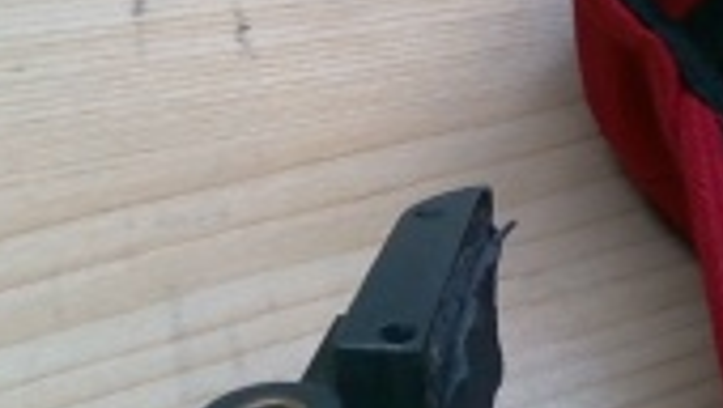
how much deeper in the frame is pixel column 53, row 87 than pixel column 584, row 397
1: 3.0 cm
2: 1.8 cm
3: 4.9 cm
3
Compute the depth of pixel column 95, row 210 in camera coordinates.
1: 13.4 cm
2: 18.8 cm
2
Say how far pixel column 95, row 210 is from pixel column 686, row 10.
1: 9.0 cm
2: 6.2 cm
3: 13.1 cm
3
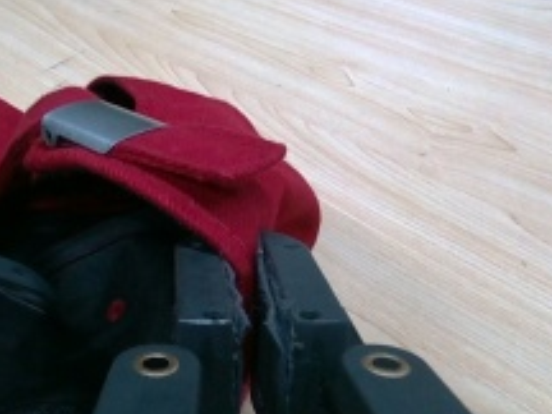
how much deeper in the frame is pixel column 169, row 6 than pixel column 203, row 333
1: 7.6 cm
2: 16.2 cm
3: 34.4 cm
3
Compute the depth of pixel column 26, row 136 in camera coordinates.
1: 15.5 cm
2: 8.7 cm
1
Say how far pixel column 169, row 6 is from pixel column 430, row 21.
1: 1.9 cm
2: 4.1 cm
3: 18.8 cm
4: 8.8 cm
3
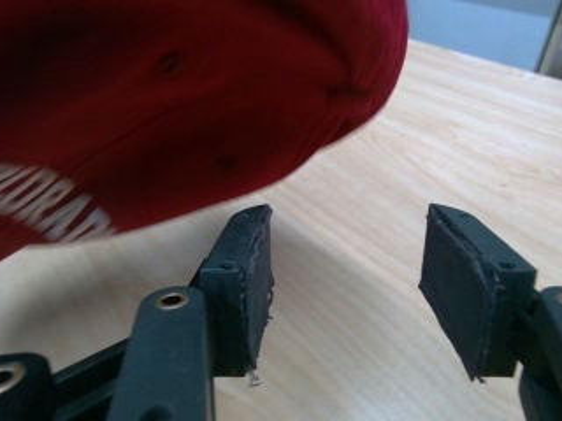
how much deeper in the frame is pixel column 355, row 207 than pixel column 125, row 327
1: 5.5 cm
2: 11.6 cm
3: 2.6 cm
1
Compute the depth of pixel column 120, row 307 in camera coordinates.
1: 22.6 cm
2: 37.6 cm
1
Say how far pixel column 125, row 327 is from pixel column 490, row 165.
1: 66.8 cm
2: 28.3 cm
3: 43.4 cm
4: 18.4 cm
2
